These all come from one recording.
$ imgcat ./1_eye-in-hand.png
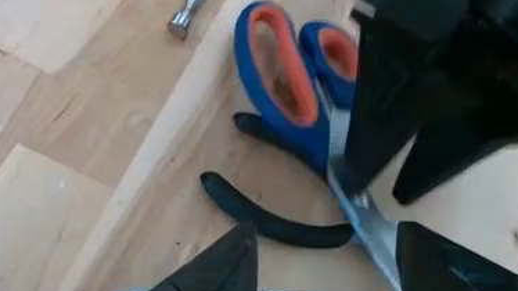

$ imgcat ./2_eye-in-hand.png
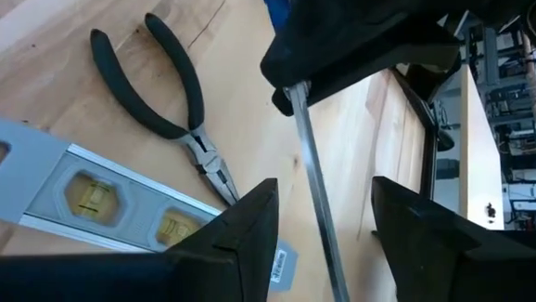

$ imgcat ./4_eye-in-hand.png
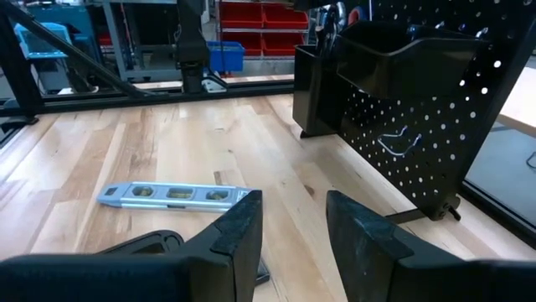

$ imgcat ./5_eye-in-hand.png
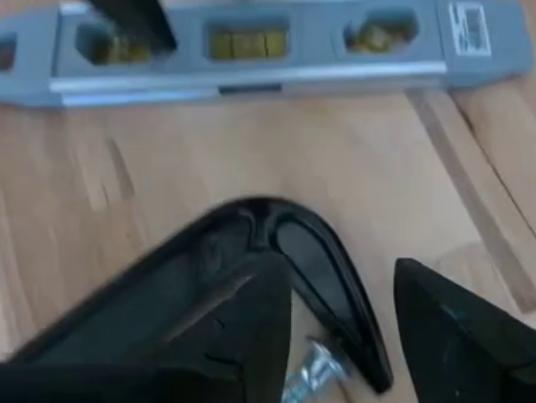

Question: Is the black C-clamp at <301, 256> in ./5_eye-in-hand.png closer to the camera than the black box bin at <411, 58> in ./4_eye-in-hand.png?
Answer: yes

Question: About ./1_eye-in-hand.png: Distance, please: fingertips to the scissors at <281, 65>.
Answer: 14.9 cm

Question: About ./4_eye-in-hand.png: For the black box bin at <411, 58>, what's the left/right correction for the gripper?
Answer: right: 11.1 cm

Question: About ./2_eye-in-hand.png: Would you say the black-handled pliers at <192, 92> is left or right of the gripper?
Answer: left

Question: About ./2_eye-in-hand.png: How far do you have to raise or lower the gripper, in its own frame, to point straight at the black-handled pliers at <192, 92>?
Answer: up: 1.2 cm

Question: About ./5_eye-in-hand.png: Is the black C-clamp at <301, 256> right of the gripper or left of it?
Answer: left

